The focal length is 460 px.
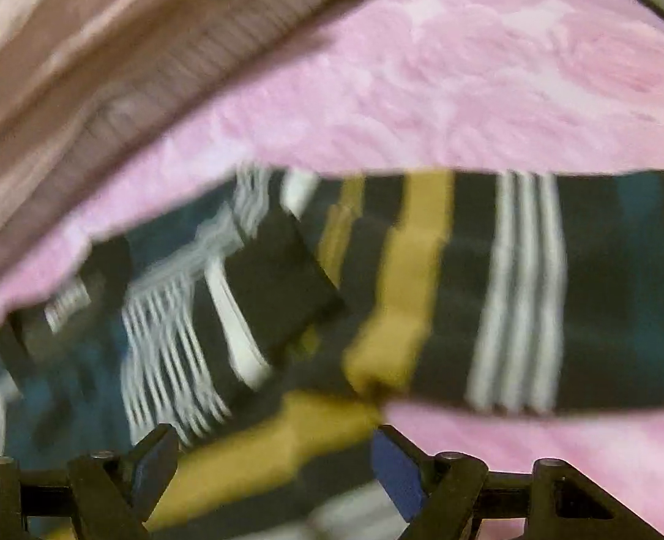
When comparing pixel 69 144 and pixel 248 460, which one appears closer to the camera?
pixel 248 460

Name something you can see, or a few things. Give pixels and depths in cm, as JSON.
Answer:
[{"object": "black cuff", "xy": [282, 280], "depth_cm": 27.0}, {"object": "bedspread", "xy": [489, 84], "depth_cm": 32.7}]

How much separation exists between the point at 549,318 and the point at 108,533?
20.8cm

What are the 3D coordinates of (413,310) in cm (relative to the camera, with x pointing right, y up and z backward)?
(4.1, -2.0, -22.8)

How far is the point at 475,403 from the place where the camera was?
0.656ft

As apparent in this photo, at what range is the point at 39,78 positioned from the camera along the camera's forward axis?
36.6 centimetres

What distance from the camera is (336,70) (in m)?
0.41

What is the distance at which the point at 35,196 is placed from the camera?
43.3cm

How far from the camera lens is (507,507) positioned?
80mm

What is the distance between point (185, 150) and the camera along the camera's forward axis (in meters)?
0.43

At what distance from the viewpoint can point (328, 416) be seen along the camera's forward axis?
0.22 meters

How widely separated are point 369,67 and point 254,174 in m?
0.16

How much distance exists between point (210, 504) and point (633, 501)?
211 mm

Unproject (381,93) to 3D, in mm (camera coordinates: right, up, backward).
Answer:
(45, 150, -368)

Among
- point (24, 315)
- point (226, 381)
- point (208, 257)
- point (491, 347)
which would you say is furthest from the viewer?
point (24, 315)

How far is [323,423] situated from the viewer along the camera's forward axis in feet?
0.71

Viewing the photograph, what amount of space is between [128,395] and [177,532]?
0.10m
